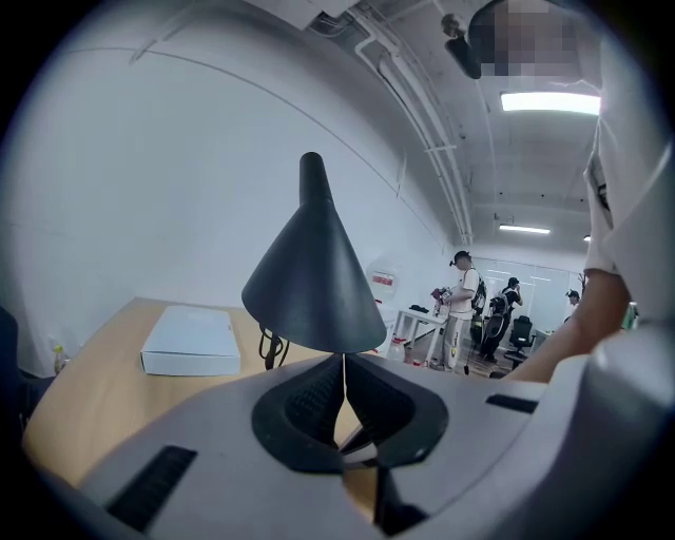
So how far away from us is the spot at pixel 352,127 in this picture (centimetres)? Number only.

116

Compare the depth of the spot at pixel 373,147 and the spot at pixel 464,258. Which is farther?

spot at pixel 464,258

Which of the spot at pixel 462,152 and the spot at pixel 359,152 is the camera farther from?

spot at pixel 462,152

